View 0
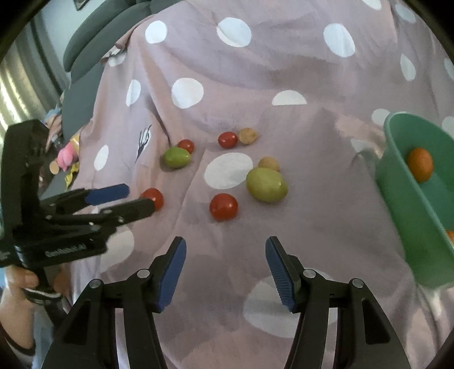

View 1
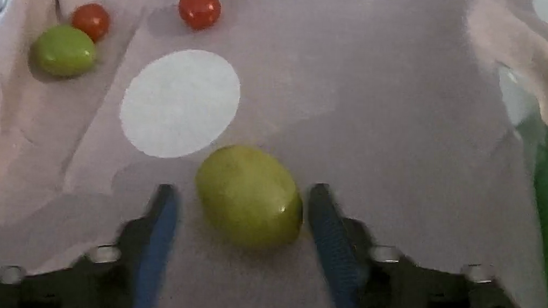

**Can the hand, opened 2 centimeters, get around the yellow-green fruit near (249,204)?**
no

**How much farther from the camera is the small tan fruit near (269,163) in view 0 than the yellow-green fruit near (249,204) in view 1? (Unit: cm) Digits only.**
7.9

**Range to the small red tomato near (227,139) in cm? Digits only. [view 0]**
25.4

